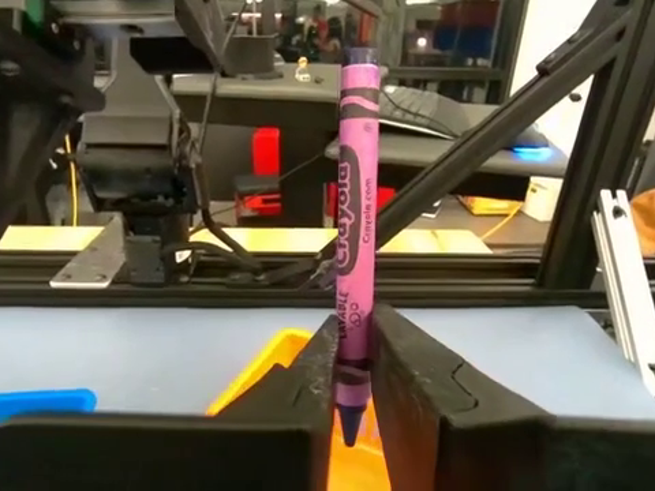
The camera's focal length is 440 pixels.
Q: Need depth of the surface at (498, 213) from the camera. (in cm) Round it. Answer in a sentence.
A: The estimated depth of the surface at (498, 213) from the camera is 265 cm.
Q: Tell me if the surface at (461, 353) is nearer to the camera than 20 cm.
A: No
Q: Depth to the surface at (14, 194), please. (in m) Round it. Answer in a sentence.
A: In this image, the depth of the surface at (14, 194) is roughly 0.13 m.
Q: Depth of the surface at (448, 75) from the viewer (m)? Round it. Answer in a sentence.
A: Looking through the camera, the surface at (448, 75) is about 3.15 m away.
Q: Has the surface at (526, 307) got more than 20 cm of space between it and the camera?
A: Yes
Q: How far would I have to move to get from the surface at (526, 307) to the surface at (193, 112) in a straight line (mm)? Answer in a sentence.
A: The surface at (526, 307) and the surface at (193, 112) are 558 mm apart.
